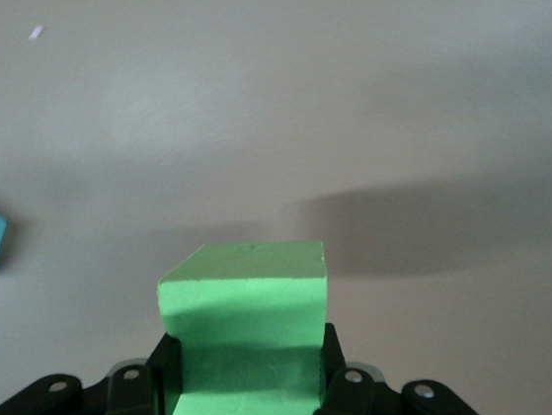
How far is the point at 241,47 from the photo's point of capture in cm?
25.3

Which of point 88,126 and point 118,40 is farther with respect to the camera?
point 88,126

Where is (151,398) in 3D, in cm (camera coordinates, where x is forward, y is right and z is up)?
(10.1, -3.3, -5.1)

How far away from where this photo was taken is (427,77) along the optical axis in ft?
0.786

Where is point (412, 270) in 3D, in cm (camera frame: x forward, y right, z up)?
(27.5, 9.8, -4.5)

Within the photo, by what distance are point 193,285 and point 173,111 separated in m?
0.179

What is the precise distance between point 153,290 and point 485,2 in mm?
308

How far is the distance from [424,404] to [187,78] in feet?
0.783

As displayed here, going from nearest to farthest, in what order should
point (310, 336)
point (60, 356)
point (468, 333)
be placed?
1. point (310, 336)
2. point (468, 333)
3. point (60, 356)

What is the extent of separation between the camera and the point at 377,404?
10.8 centimetres

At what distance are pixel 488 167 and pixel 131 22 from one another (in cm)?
25.8

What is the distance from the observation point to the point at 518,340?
0.906 ft

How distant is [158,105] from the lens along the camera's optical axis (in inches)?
10.74

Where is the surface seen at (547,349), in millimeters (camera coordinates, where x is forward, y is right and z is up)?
(274, 197, -103)

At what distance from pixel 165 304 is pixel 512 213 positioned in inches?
9.17

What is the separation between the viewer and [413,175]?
25.7 cm

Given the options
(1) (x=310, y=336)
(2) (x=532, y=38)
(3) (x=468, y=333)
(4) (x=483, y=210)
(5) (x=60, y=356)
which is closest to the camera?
(1) (x=310, y=336)

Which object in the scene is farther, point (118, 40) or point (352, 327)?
point (352, 327)

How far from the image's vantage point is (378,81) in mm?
245

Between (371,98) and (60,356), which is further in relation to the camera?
(60,356)

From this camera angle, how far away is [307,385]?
0.427ft

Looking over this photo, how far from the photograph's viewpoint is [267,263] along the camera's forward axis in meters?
0.146

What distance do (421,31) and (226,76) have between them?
0.416ft
